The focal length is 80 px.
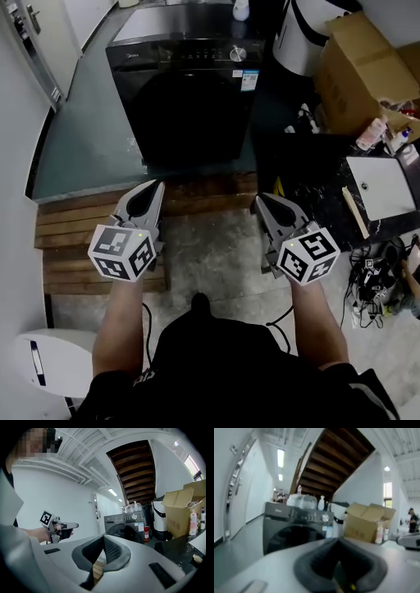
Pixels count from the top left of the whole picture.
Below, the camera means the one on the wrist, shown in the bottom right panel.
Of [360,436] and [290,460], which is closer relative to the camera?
[360,436]

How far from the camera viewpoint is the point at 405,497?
298.1cm

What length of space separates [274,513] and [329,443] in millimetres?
1655

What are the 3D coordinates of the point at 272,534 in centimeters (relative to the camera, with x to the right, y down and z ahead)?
(-34.2, 18.6, 57.2)

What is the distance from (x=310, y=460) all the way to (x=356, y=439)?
1.158 meters

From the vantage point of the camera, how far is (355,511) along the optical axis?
1.049m

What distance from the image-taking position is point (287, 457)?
8.276 ft

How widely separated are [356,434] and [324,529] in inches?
76.44

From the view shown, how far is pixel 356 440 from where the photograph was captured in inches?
41.45

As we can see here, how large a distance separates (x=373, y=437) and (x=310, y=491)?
217.0 centimetres

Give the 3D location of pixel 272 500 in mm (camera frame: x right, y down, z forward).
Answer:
(-2794, -586, 4728)

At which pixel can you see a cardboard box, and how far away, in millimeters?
(367, 521), 828 millimeters

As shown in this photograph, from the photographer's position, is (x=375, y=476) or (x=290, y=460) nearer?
(x=375, y=476)

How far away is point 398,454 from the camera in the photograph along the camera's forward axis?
0.990m

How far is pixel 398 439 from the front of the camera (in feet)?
2.036

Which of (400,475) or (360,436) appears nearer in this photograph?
(360,436)

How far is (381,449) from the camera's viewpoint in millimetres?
959

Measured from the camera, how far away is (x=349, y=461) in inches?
62.04
